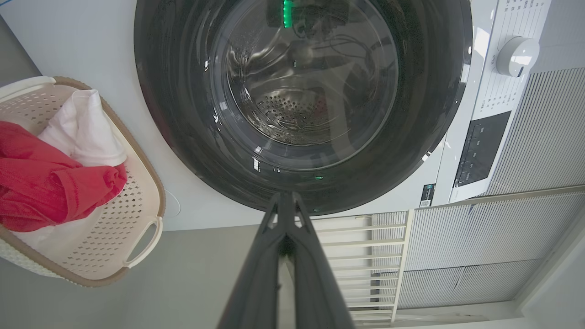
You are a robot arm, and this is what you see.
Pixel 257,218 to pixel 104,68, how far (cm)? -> 41.5 cm
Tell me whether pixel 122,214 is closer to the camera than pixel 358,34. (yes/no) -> No
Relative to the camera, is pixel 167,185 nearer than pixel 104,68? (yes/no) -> No
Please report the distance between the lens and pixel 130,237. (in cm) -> 45.6 cm
